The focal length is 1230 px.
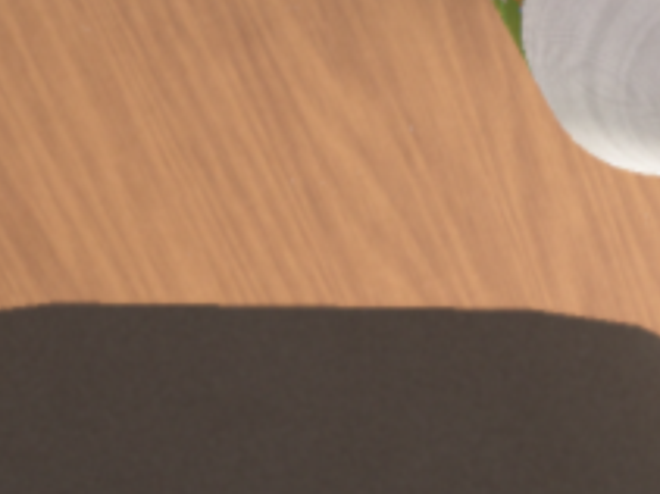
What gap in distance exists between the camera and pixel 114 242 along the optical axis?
40.6cm

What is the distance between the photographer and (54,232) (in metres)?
0.403

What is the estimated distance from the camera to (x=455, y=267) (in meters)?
0.416

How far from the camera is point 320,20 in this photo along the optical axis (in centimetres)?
37.2

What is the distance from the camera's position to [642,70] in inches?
8.71

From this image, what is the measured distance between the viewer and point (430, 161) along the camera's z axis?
0.397 meters
